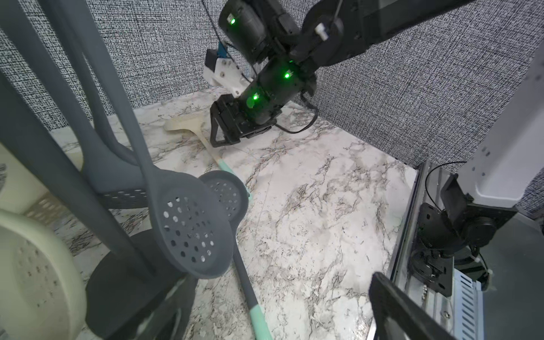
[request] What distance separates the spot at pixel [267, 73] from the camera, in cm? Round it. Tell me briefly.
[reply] The z-distance from the camera to the spot at pixel [267, 73] is 26 cm.
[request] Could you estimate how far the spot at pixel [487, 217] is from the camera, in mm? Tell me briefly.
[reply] The spot at pixel [487, 217] sits 285 mm from the camera.
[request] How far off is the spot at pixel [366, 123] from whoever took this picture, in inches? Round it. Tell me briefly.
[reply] The spot at pixel [366, 123] is at a depth of 26 in.
